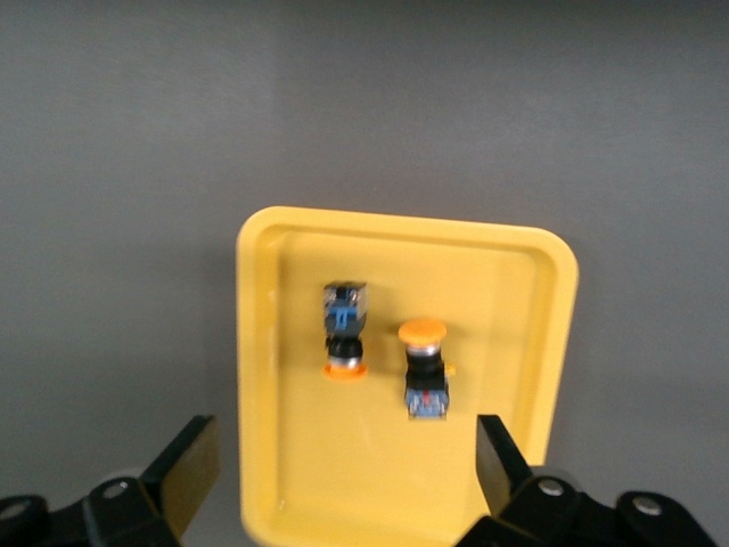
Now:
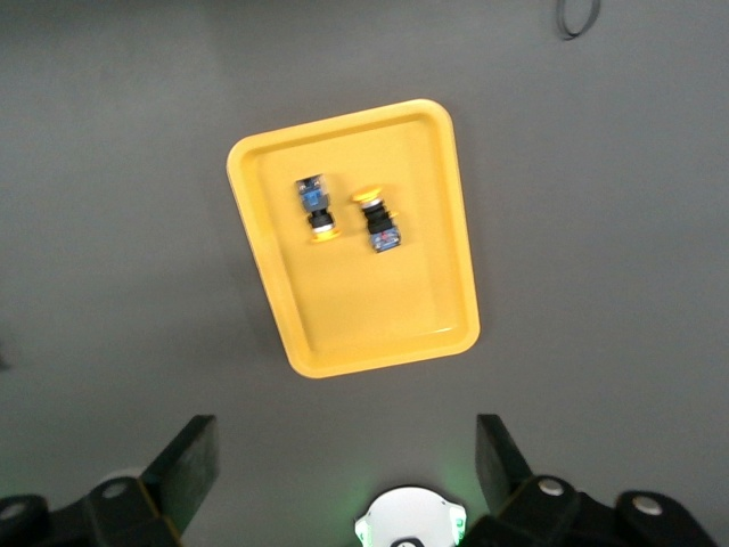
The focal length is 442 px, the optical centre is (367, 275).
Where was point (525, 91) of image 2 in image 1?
[700, 261]
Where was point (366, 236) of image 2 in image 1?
[400, 384]
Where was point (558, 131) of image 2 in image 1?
out of view
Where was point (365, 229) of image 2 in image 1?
[402, 374]
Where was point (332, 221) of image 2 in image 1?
[359, 353]
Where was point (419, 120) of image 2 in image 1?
[530, 254]
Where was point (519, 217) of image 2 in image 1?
[633, 431]
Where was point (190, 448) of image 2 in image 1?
on the gripper
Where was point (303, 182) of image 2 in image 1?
[336, 291]
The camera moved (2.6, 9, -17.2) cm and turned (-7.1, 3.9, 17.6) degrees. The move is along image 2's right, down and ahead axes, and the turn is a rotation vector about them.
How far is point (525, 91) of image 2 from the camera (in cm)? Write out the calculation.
Match in image 1: (700, 261)
Lens distortion: small
Corrected for the turn = (700, 261) rotated by (7.1, -3.9, -17.6) degrees = (636, 114)
Disparity in x = 636 - 525 = 111 px
Pixels from centre = 636 - 367 = 269 px
Depth = (focal length * move right - pixels from centre * move ahead) / disparity = (442 * 2.6 - 269 * (-17.2)) / 111 = (1149.2 - (-4626.8)) / 111 = 5776 / 111 = 52.0 cm
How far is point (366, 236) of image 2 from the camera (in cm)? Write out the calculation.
Match in image 1: (400, 384)
Lens distortion: small
Corrected for the turn = (400, 384) rotated by (7.1, -3.9, -17.6) degrees = (392, 318)
Disparity in y = 318 - 236 = 82 px
Pixels from centre = 318 - 275 = 43 px
Depth = (focal length * move down - pixels from centre * move ahead) / disparity = (442 * 9 - 43 * (-17.2)) / 82 = (3978 - (-739.6)) / 82 = 4717.6 / 82 = 57.5 cm
